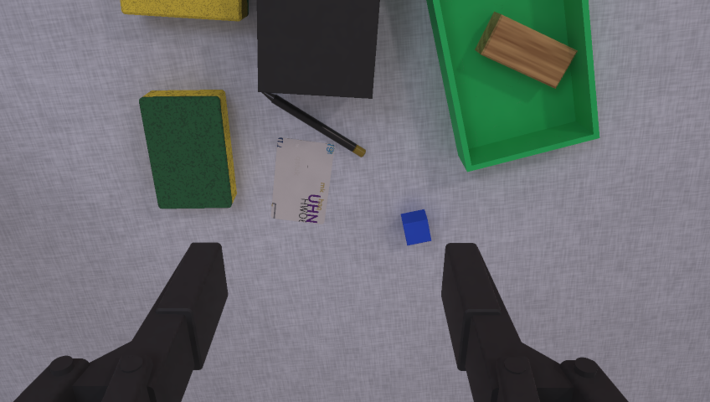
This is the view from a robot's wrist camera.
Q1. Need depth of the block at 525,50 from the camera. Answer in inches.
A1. About 17.3 inches from the camera.

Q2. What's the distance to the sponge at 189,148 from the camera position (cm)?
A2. I'd say 47.1 centimeters.

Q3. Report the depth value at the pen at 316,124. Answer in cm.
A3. 48.5 centimeters from the camera.

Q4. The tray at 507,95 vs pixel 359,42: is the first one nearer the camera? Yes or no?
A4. no

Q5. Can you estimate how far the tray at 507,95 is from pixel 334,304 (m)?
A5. About 0.281 meters.

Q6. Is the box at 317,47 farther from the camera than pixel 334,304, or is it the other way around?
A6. Pixel 334,304 lies farther out.

